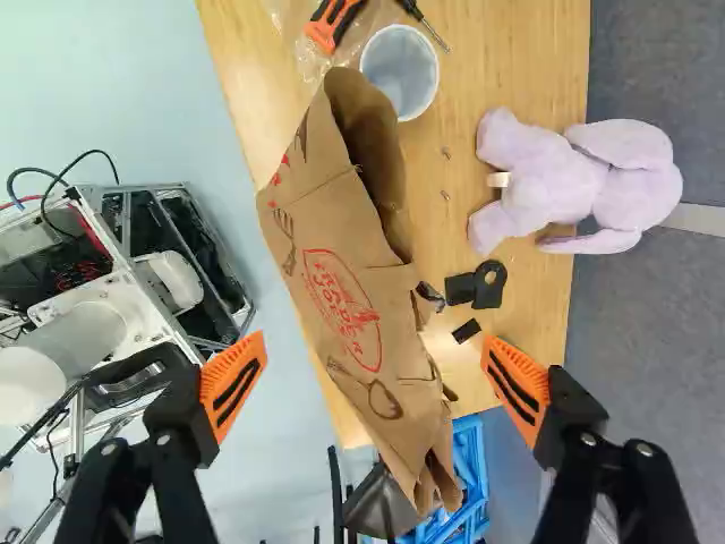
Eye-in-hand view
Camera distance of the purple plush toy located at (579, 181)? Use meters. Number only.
0.394
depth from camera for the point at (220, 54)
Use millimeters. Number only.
373
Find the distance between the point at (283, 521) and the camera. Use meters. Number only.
1.790
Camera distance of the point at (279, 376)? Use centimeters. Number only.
137.0
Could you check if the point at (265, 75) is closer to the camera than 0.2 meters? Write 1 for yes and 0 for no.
0
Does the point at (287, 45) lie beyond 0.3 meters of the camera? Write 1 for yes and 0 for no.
1
